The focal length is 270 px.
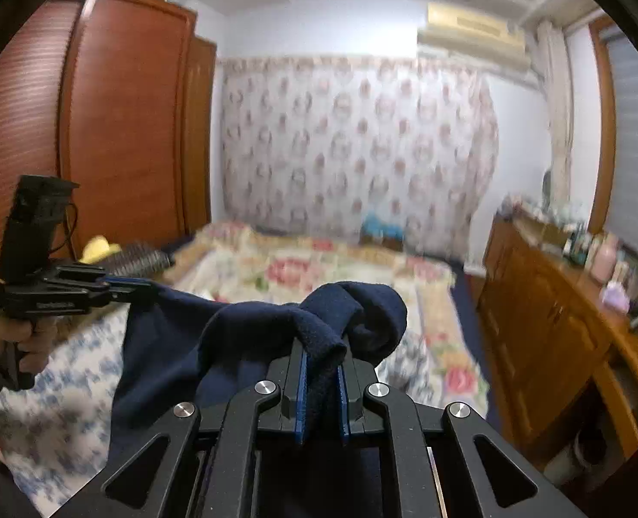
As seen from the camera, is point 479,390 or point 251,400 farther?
point 479,390

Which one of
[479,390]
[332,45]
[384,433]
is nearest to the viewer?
[384,433]

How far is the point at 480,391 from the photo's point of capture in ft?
1.954

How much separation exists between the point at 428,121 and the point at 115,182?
1.991m

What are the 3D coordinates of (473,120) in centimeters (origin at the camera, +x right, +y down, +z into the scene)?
(113.6, -103.7, 153.1)

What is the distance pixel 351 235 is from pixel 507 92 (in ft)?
5.952

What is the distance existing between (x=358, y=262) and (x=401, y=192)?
2.967 ft

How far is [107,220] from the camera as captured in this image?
2.940ft

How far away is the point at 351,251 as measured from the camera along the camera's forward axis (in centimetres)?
141.6

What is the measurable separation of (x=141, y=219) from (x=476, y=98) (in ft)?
7.578

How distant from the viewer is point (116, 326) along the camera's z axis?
37.4cm

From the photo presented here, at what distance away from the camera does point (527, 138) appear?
56.57 inches

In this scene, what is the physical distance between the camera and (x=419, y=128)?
1702 mm

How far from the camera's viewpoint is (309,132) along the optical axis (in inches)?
76.51

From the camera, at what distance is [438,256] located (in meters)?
1.963

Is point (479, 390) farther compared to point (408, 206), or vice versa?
point (408, 206)

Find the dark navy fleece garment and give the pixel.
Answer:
(249,327)

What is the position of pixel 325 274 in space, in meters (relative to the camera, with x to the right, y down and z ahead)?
(0.030, 0.069, 1.214)
